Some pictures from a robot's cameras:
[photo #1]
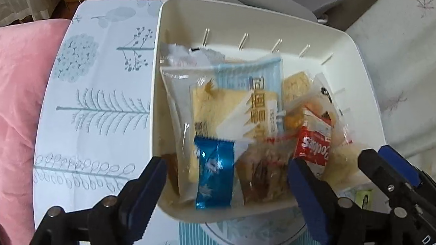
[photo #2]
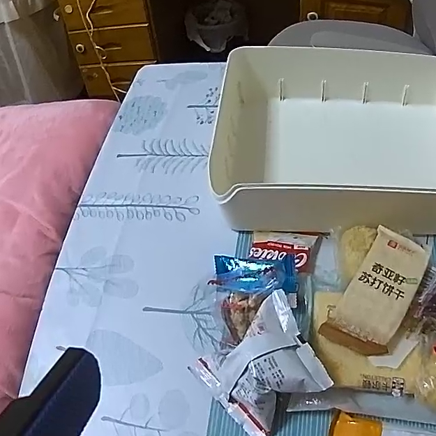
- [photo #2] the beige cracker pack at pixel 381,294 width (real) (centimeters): 6
